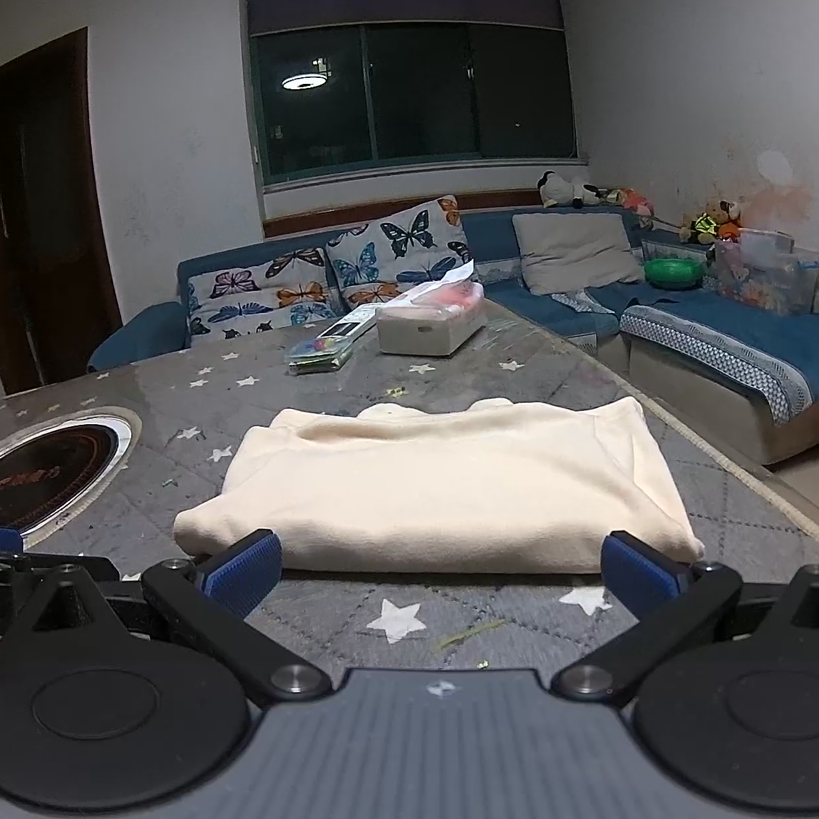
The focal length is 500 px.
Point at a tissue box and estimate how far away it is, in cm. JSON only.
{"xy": [435, 321], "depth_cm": 50.7}
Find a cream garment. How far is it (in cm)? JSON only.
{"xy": [498, 487], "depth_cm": 25.8}
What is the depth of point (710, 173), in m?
1.942
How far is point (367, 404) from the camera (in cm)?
43.1
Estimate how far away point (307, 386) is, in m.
0.486
